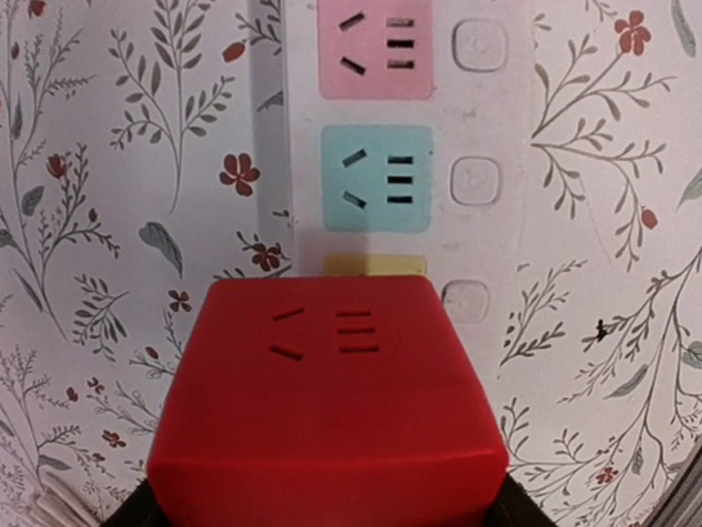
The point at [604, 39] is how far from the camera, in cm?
About 13 centimetres
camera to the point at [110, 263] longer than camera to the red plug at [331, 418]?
Yes
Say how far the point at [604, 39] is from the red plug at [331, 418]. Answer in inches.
About 6 inches
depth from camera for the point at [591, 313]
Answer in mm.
About 180 millimetres
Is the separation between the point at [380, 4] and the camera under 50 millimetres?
No
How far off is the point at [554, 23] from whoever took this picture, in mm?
About 135 millimetres
